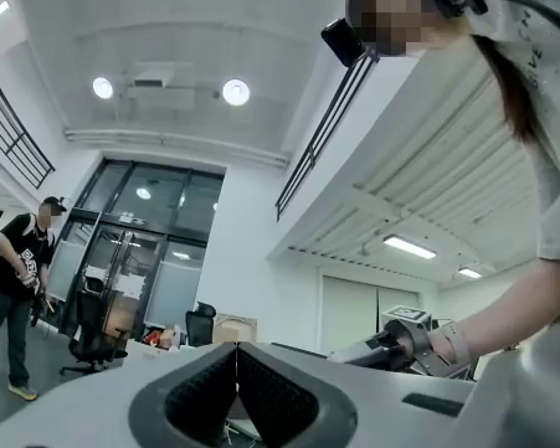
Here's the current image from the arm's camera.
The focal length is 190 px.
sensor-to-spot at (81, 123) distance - 2.84 m
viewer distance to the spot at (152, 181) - 3.78 m
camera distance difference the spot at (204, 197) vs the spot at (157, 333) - 1.86 m
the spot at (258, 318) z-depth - 2.97 m
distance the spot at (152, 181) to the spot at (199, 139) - 1.50 m
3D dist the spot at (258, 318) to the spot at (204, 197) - 2.82 m
